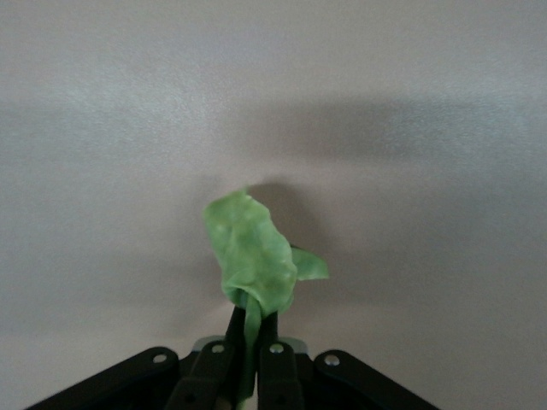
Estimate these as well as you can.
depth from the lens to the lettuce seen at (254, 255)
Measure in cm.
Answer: 15.7 centimetres.
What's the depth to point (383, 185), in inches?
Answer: 8.1 inches.
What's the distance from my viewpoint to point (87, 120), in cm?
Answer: 20.3 centimetres.
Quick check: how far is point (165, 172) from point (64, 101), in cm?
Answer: 7.4 centimetres.
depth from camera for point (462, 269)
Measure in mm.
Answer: 215 millimetres.
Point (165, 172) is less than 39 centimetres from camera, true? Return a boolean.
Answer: True
